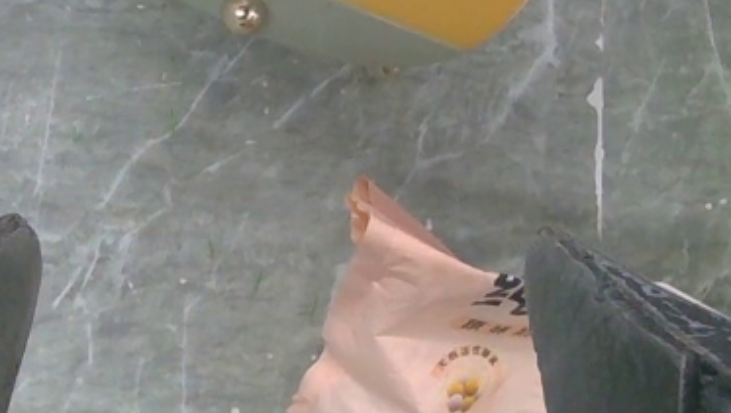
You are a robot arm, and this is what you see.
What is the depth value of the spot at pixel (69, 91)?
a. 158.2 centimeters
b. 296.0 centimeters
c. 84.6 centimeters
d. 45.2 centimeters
d
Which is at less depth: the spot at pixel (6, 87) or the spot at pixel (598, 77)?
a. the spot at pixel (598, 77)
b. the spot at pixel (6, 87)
b
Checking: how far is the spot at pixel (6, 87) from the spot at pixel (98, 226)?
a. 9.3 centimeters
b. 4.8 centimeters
a
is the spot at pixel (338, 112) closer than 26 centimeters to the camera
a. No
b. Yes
a
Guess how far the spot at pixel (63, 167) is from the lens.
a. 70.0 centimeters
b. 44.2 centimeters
b
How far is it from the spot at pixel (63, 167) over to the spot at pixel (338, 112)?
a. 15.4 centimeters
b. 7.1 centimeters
a
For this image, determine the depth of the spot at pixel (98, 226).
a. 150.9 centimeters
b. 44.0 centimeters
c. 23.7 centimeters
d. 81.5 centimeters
b
